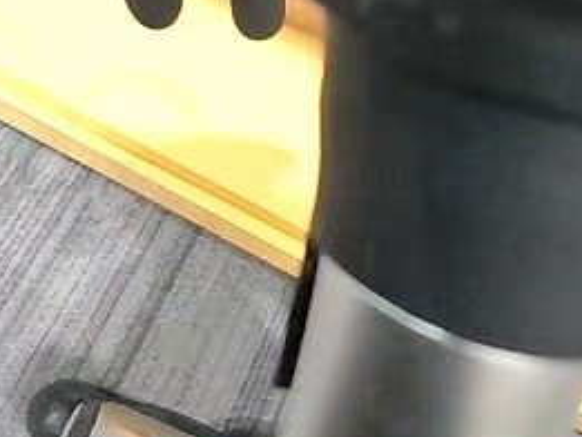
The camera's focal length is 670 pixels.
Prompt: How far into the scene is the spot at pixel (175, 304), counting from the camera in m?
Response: Approx. 0.572m.

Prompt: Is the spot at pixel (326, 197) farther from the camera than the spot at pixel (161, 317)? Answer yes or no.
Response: No.

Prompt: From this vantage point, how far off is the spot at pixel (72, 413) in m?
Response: Approx. 0.525m.

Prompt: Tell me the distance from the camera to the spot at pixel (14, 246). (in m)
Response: Approx. 0.555m.

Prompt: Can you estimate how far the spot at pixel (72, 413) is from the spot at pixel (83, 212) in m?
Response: Approx. 0.156m.

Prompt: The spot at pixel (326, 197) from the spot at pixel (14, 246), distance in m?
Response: Approx. 0.543m.

